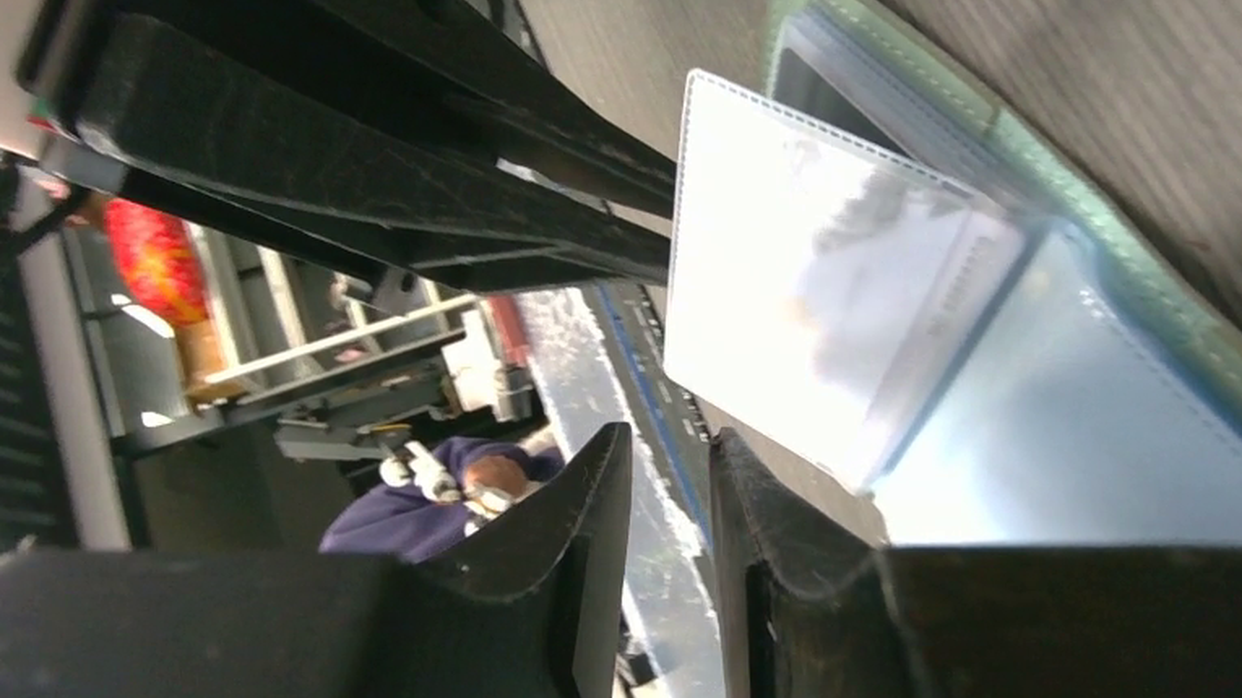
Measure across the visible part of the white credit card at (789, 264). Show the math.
Physical span ≈ 6.1 cm
Edge pixels: (679, 198), (951, 362)
Span in the image = √((951 − 679)² + (362 − 198)²) = 318 px
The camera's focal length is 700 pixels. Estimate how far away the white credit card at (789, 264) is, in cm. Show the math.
Distance from the camera = focal length × physical span / span in the image = 700 × 6.1 / 318 = 13.4 cm
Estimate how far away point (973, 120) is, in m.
0.111
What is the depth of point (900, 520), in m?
0.165
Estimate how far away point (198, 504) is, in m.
3.518
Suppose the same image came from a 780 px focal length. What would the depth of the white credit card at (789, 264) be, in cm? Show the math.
Distance from the camera = focal length × physical span / span in the image = 780 × 6.1 / 318 = 15.0 cm
